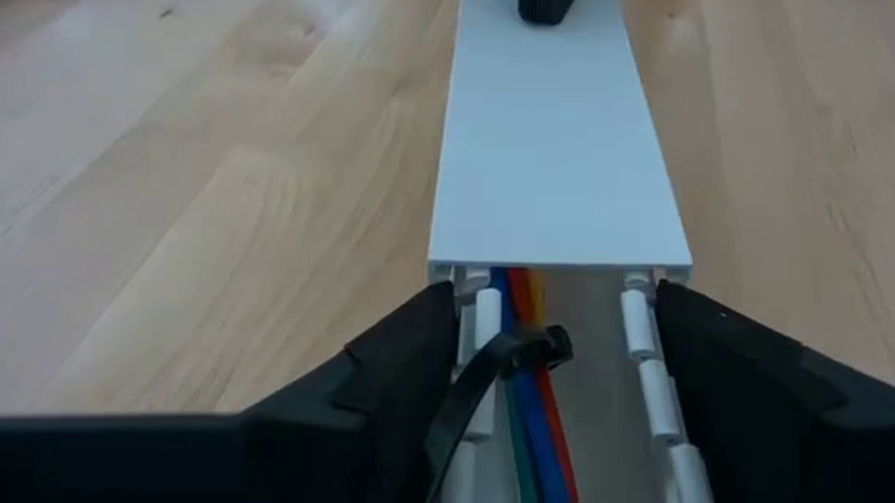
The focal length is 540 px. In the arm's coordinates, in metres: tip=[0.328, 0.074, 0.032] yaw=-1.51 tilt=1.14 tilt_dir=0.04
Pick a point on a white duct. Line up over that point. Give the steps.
White duct: at (558, 125)
Spot straight below the gripper: (560, 304)
Error right in the picture: about 0.000 m
Error up in the picture: about 0.041 m
Picture right, in the arm's axes = (cos(yaw), sin(yaw)) = (cos(-1.51), sin(-1.51)) = (0.061, -0.998)
Picture up, in the arm's axes = (-sin(yaw), cos(yaw)) = (0.998, 0.061)
Move = error right * picture right + error up * picture up = 0.000 * (0.061, -0.998) + 0.041 * (0.998, 0.061) = (0.041, 0.003) m
Goal = tip + move = (0.328, 0.074) + (0.041, 0.003) = (0.369, 0.077) m
Distance to move = sqrt(0.041^2 + 0.003^2) = 0.041 m
Lined up before moving (within 0.02 m)? 0.041 >= 0.02, so no
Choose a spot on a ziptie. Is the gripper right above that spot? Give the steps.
Ziptie: at (509, 364)
Spot straight below the gripper: (560, 304)
Error right in the picture: about -0.011 m
Error up in the picture: about -0.013 m
Picture right, in the arm's axes = (cos(yaw), sin(yaw)) = (cos(-1.51), sin(-1.51)) = (0.061, -0.998)
Picture up, in the arm's axes = (-sin(yaw), cos(yaw)) = (0.998, 0.061)
Move = error right * picture right + error up * picture up = -0.011 * (0.061, -0.998) + (-0.013) * (0.998, 0.061) = (-0.014, 0.010) m
Goal = tip + move = (0.328, 0.074) + (-0.014, 0.010) = (0.314, 0.084) m
Distance to move = sqrt((-0.014)^2 + 0.010^2) = 0.017 m
Lined up (within 0.02 m)? 0.017 < 0.02, so yes
